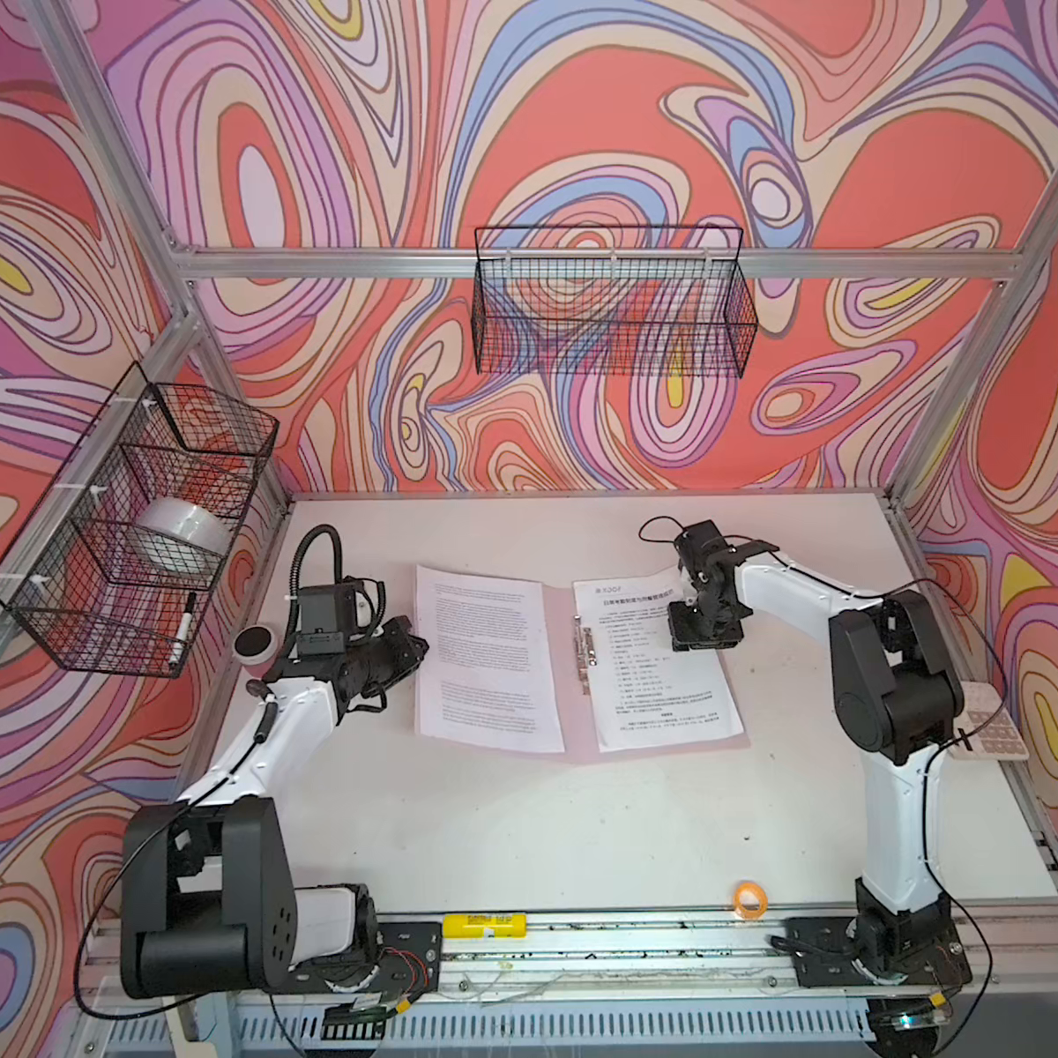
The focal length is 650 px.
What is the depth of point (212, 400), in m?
0.840
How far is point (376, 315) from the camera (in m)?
1.005
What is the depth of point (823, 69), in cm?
78.4
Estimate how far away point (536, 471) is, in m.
1.249
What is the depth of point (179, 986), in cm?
41.4
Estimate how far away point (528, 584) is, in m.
1.077
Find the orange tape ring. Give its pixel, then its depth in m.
(745, 889), 0.792 m
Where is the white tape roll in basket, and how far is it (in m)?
(186, 536), 0.739 m
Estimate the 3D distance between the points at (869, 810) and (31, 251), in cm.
104.8
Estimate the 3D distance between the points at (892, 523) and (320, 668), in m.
1.070
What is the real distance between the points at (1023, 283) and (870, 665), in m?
0.736
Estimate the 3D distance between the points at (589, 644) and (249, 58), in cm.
86.9
